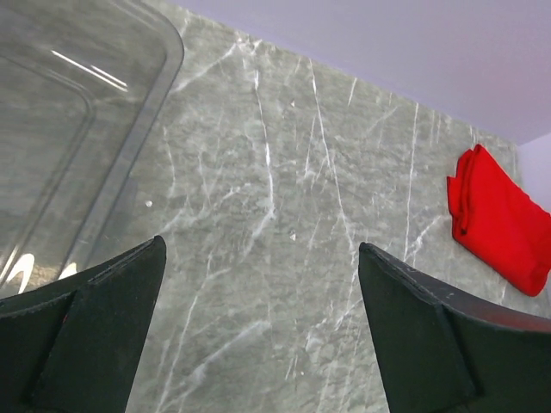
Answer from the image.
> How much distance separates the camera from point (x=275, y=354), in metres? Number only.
0.376
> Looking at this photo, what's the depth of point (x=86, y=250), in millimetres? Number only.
316
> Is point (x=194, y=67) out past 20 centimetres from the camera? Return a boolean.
true
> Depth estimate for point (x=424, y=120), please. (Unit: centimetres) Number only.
62.9
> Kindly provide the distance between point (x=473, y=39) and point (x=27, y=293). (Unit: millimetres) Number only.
617
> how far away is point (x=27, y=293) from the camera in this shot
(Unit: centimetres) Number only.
8.5
